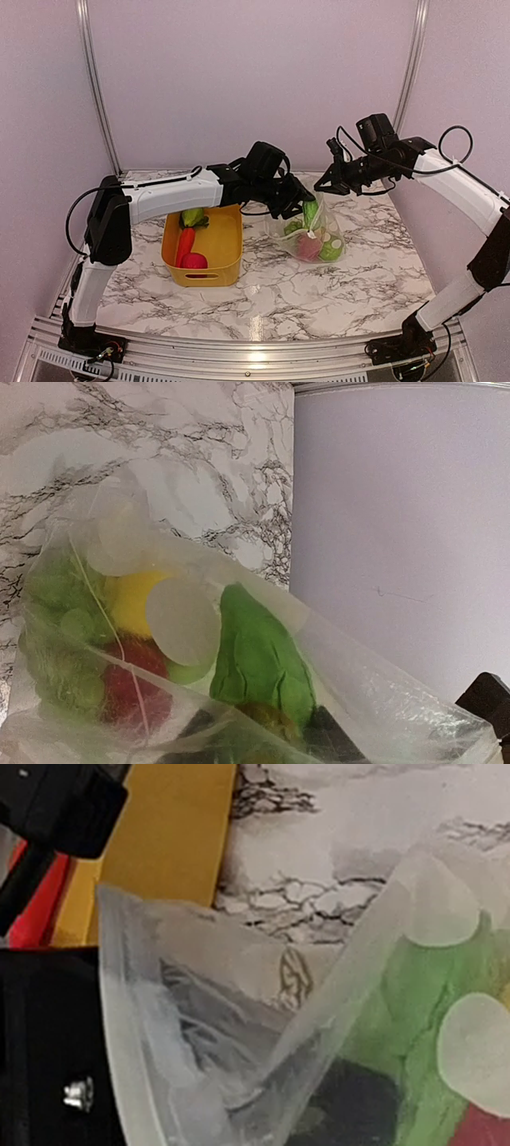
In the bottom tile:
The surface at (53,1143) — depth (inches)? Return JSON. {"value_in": 4.4}
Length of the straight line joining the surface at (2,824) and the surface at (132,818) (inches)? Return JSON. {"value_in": 6.5}
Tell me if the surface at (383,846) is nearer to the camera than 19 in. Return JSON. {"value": true}
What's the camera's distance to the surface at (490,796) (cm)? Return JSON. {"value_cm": 31.4}
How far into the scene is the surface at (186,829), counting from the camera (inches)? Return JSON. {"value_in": 13.6}
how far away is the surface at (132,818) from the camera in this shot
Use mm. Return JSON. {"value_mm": 304}
